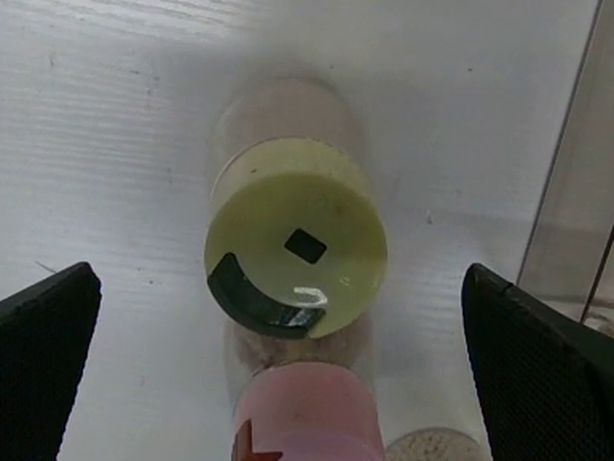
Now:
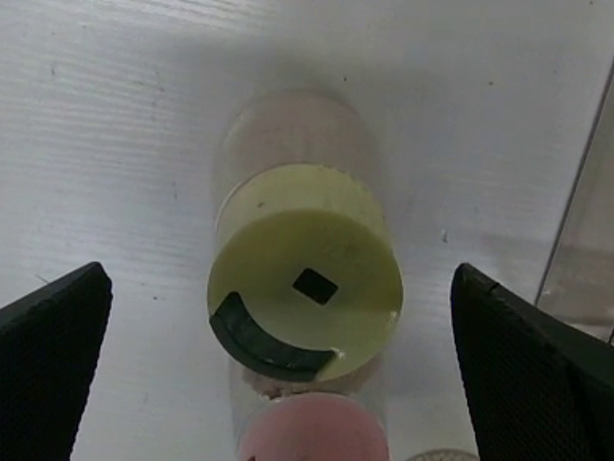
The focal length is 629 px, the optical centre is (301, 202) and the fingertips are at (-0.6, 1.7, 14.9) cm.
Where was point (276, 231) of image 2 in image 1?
[268, 193]
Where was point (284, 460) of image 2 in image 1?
[279, 419]
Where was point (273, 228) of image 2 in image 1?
[266, 190]
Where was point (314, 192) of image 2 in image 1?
[304, 159]
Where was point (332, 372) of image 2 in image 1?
[322, 329]
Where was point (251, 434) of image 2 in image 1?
[246, 400]
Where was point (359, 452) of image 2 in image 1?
[350, 412]
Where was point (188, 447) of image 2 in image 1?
[185, 427]
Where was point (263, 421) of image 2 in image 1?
[258, 388]
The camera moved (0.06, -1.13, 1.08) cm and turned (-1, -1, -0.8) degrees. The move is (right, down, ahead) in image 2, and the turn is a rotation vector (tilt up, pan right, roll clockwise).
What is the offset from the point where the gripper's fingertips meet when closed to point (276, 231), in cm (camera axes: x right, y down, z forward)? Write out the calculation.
Match in image 1: (268, 193)
Lens distortion: small
Without the rotation = (268, 193) rotated by (1, 1, 0.8) degrees = (279, 182)
Shift in y = 182 - 231 = -49 px
Pixels from centre = 182 - 202 = -20 px
Depth = (focal length * move down - pixels from centre * move ahead) / shift = (629 * (-1.13) - (-20) * 1.08) / (-49) = (-710.77 - (-21.6)) / (-49) = -689.17 / (-49) = 14.1 cm
Right of the camera = (x - centre x) * depth / focal length = (276 - 301) * 14.1 / 629 = -0.6 cm
Down from the camera = (y - centre y) * depth / focal length = (231 - 202) * 14.1 / 629 = 0.7 cm
Offset = (right, down, depth) - fingertips = (-0.6, 0.7, 14.1) - (-0.6, 1.7, 14.9) = (0.0, -1.0, -0.8) cm
Would closing now pinch that exact spot? maybe
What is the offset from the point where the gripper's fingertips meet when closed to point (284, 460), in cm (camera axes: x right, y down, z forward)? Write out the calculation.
Match in image 1: (279, 419)
Lens distortion: small
Without the rotation = (279, 419) rotated by (1, 1, 0.8) degrees = (287, 406)
Shift in y = 406 - 460 = -54 px
Pixels from centre = 406 - 202 = 204 px
Depth = (focal length * move down - pixels from centre * move ahead) / shift = (629 * (-1.13) - 204 * 1.08) / (-54) = (-710.77 - 220.32) / (-54) = -931.09 / (-54) = 17.2 cm
Right of the camera = (x - centre x) * depth / focal length = (284 - 301) * 17.2 / 629 = -0.5 cm
Down from the camera = (y - centre y) * depth / focal length = (460 - 202) * 17.2 / 629 = 7.1 cm
Offset = (right, down, depth) - fingertips = (-0.5, 7.1, 17.2) - (-0.6, 1.7, 14.9) = (0.1, 5.4, 2.3) cm
Would closing now pinch that exact spot? no
